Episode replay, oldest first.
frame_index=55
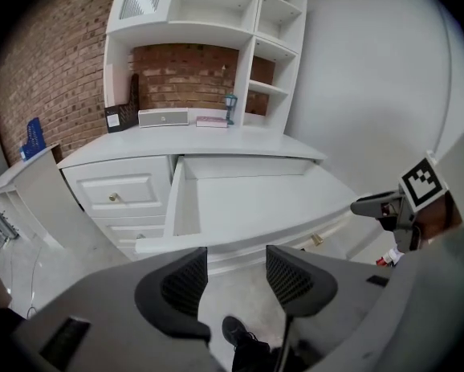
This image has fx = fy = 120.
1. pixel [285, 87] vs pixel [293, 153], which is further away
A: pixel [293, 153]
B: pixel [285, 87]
B
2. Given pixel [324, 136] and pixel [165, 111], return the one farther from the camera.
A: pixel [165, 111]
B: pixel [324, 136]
B
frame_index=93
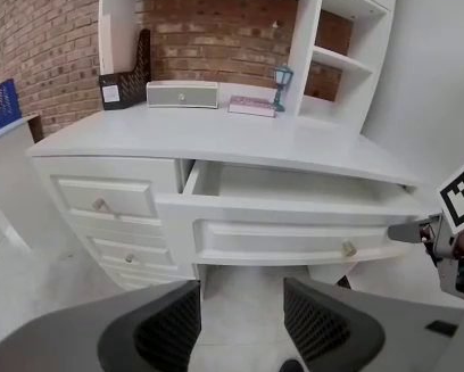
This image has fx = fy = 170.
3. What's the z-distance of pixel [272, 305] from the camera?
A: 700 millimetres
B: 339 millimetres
A
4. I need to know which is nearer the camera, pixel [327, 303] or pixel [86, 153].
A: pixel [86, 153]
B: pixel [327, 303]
B
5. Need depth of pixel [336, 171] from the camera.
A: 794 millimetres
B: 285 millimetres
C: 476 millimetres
B
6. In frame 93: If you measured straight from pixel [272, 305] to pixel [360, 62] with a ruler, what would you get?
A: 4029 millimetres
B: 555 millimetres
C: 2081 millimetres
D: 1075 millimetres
D
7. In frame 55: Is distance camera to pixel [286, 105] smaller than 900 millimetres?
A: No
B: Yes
B
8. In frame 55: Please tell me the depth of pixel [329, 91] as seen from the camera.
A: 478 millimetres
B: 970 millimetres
A
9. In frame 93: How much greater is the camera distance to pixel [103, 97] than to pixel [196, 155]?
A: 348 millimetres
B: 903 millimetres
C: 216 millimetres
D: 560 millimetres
C
